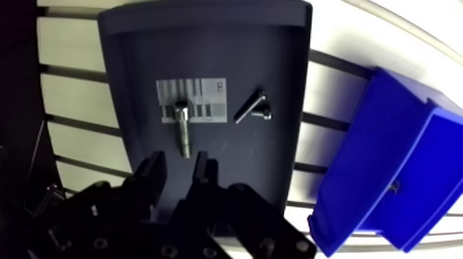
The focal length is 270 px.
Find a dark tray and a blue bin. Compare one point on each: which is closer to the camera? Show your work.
Dark tray: at (235, 40), depth ≈ 16.5 cm
Blue bin: at (408, 189), depth ≈ 21.9 cm
Depths: 16.5 < 21.9
Answer: dark tray
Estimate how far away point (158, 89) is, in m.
0.184
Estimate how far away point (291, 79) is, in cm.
17.4
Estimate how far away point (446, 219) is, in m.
0.304
